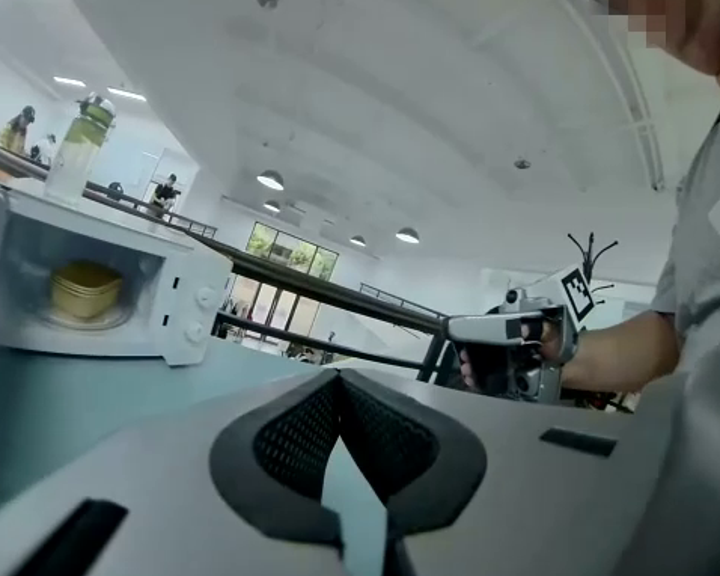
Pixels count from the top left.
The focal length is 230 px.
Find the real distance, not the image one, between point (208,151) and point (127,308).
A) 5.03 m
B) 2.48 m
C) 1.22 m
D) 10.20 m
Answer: A
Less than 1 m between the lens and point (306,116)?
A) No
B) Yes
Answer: A
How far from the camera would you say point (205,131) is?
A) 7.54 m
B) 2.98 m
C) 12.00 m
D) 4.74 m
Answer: B
